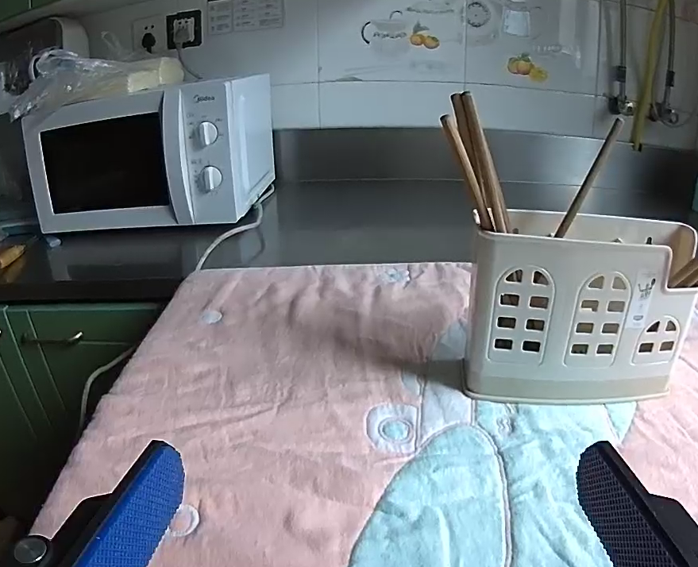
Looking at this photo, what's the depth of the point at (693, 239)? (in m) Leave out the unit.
0.338
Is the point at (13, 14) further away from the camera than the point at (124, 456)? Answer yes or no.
yes
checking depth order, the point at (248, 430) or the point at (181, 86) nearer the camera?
point at (248, 430)
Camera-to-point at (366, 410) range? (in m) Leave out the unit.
0.378
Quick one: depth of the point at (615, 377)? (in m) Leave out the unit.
0.354
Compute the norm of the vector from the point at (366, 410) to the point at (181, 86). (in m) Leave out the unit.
0.610
